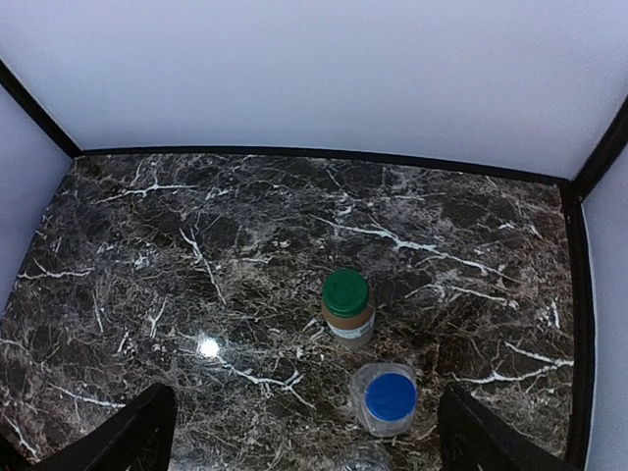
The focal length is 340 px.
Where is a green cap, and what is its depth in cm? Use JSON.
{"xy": [345, 288], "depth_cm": 28.5}
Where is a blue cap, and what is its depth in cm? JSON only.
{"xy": [391, 392], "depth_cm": 18.6}
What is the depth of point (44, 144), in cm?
67.9
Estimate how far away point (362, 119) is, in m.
0.509
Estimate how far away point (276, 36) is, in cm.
40.4
